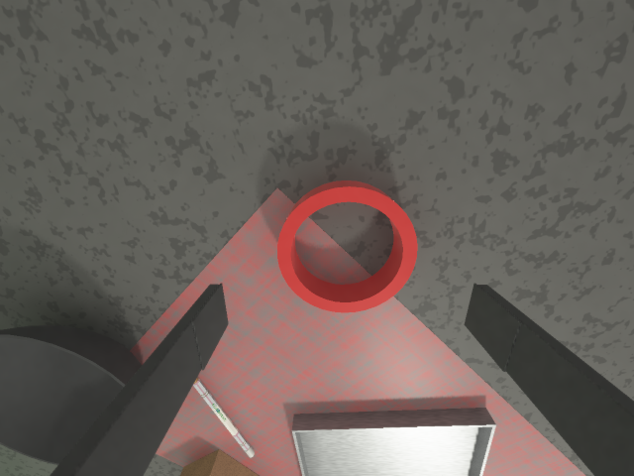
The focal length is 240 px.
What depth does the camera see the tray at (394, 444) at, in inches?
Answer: 10.9 in.
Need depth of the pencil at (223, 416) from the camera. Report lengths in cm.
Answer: 26.4 cm.
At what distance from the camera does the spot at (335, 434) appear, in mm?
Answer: 273 mm.
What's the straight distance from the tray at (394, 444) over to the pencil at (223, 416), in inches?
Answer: 7.7 in.
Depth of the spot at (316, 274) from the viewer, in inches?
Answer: 7.8 in.
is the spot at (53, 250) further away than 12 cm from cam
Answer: Yes.
